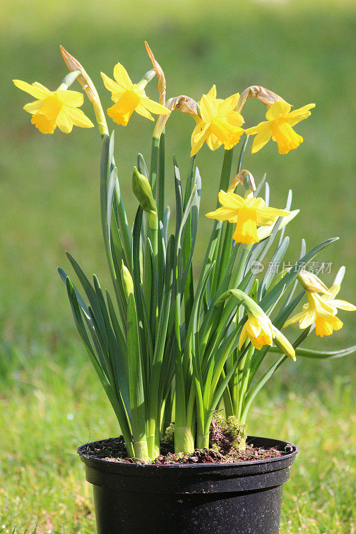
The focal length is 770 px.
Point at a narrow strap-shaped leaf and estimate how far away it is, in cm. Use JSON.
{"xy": [99, 370], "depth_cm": 53.6}
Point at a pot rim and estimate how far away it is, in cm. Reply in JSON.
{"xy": [195, 466], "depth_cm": 47.6}
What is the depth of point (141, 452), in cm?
51.9
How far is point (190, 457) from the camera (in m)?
0.510
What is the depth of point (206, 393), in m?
0.526
